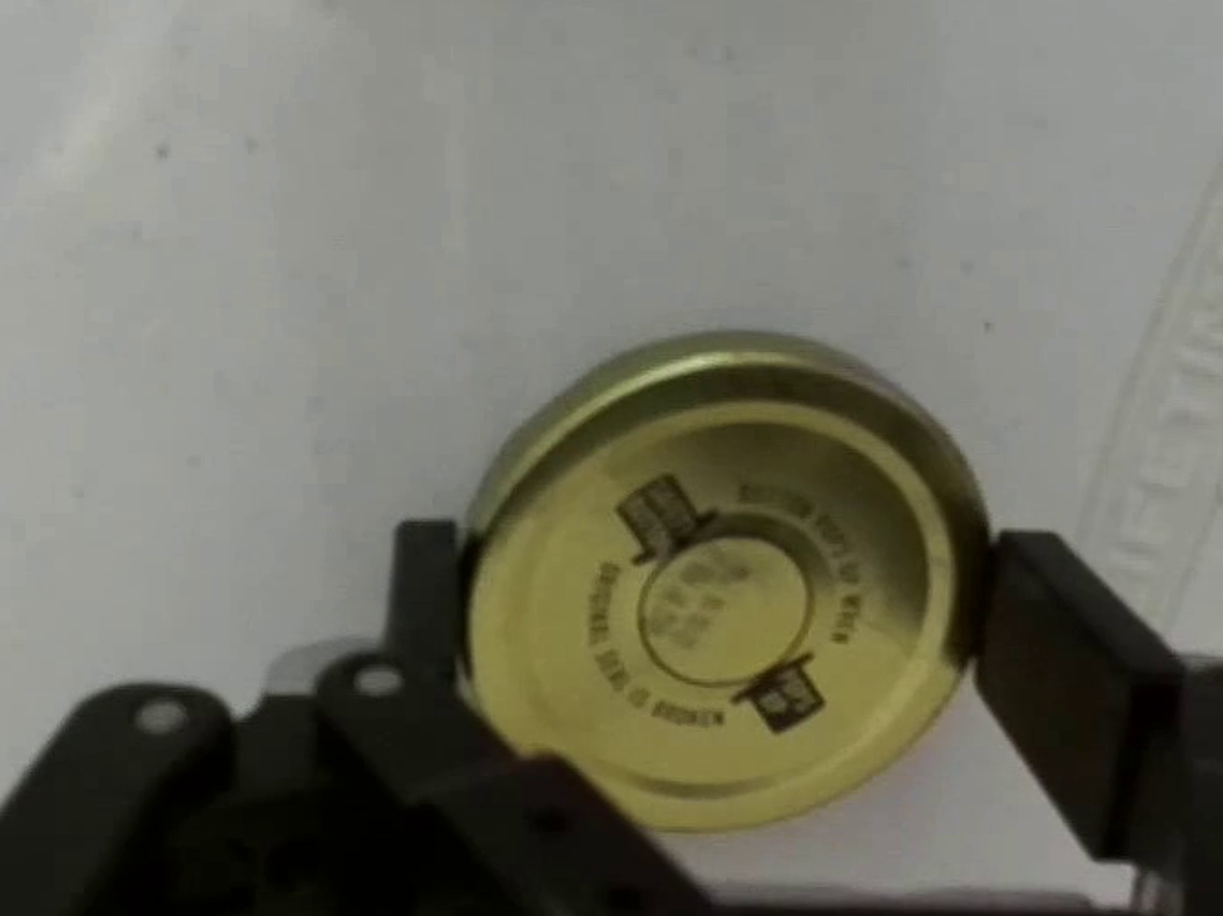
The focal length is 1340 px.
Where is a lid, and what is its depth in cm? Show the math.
Pixel: (603, 641)
Endpoints: (510, 444), (938, 714)
Size in the image = sqrt((938 - 510)**2 + (714 - 444)**2) = 506 px
Physical size ~ 6.7 cm
Distance = focal length * physical size / size in the image = 1340 * 6.7 / 506 = 17.7 cm
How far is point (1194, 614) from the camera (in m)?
0.19
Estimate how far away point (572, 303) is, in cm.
17.3
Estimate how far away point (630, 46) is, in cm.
17.0
